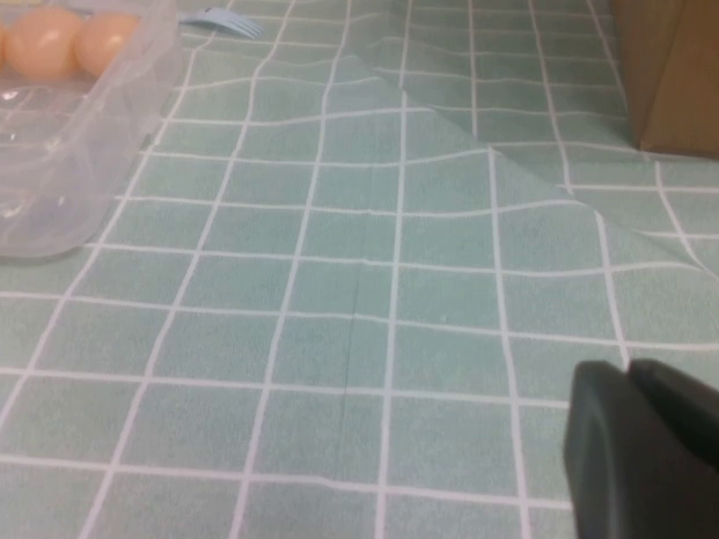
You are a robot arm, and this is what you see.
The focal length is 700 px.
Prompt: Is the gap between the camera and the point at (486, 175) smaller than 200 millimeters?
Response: no

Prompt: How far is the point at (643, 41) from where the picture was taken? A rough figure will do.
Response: around 416 millimeters

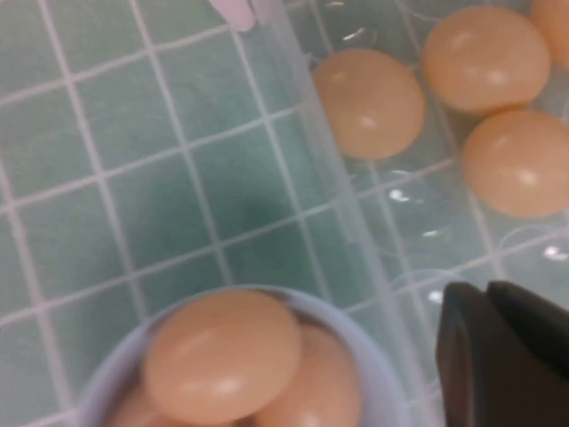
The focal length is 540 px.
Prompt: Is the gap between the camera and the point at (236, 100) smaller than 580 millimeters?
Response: yes

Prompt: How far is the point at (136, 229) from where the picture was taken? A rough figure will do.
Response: around 245 millimeters

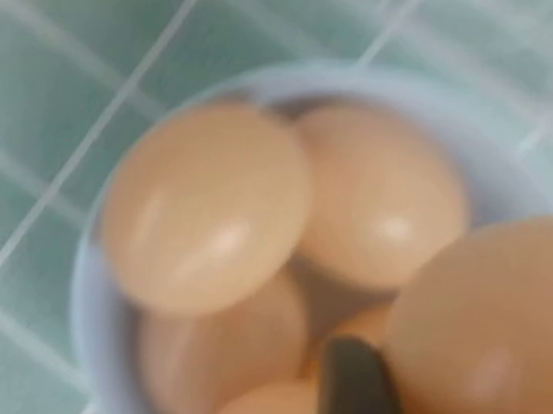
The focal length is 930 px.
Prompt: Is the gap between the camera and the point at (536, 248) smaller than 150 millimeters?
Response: yes

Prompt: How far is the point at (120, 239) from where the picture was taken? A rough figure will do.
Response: around 203 millimeters

